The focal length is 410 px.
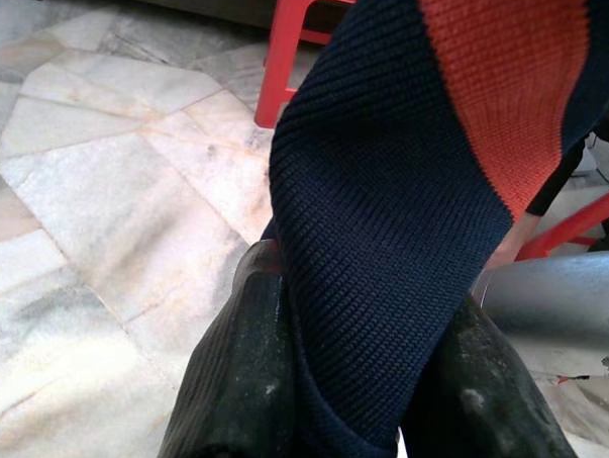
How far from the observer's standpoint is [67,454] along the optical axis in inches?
25.41

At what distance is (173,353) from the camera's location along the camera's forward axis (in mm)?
761

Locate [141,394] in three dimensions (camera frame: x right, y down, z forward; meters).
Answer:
(-0.286, 0.291, 0.714)

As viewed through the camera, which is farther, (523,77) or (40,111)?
(40,111)

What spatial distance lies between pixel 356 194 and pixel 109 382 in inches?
31.07

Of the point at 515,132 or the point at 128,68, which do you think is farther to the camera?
the point at 128,68

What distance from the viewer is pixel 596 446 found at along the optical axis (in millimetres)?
812

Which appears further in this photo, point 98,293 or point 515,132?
point 98,293

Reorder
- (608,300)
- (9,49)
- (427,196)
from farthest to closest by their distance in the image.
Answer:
(9,49) → (608,300) → (427,196)

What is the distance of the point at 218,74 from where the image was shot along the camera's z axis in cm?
121.1

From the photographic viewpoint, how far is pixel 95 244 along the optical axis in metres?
0.847

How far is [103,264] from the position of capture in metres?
0.827

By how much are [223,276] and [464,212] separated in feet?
2.735

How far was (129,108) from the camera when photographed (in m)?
1.068

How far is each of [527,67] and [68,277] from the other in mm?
896

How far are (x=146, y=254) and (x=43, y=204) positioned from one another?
0.821 feet

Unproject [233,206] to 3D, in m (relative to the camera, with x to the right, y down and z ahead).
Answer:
(-0.167, -0.052, 0.966)

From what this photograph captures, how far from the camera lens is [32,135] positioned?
0.963 meters

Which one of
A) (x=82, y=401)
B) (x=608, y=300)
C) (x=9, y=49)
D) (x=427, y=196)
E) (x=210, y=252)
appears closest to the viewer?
(x=427, y=196)

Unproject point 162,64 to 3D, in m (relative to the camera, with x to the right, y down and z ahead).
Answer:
(-0.413, -0.477, 1.188)

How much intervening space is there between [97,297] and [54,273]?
10.1cm

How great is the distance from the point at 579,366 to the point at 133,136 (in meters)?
1.018

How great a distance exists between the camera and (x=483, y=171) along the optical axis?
2.43 inches
